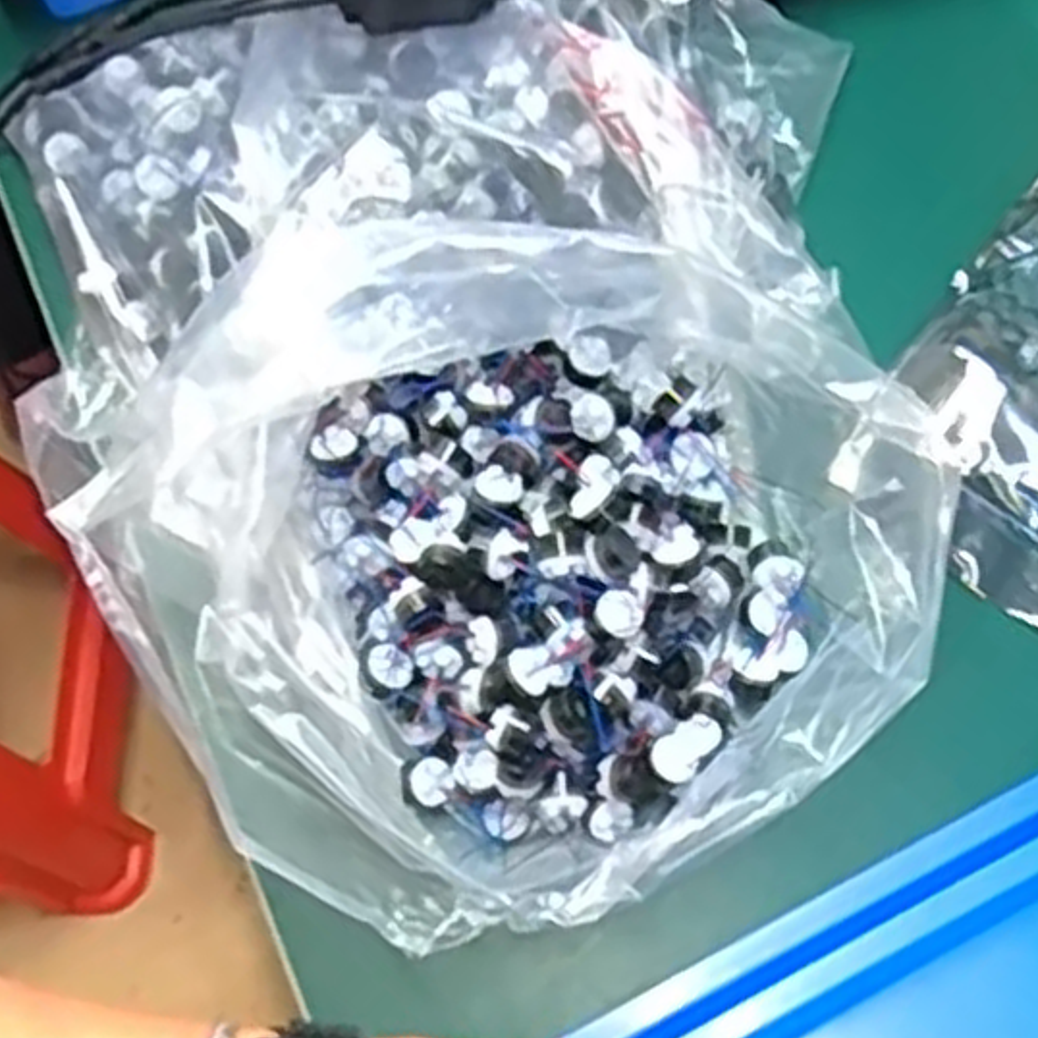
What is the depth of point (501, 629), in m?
0.471
